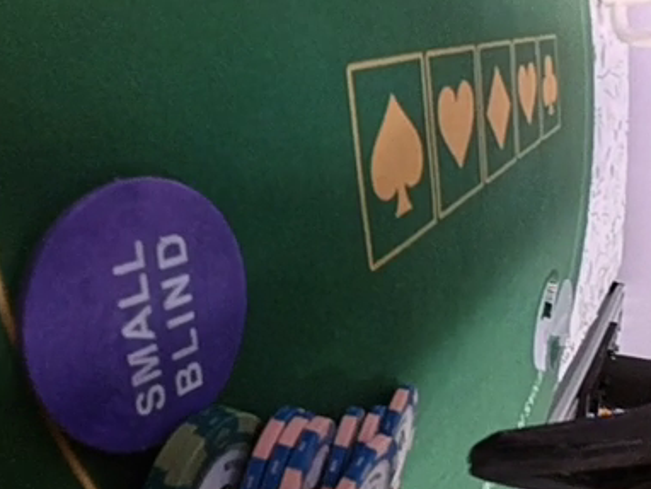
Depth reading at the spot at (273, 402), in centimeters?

12.8 cm

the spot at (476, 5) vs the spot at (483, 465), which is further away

The spot at (476, 5)

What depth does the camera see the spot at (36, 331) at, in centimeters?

7.6 cm

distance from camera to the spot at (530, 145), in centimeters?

27.5 cm

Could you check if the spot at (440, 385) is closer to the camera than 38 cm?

Yes

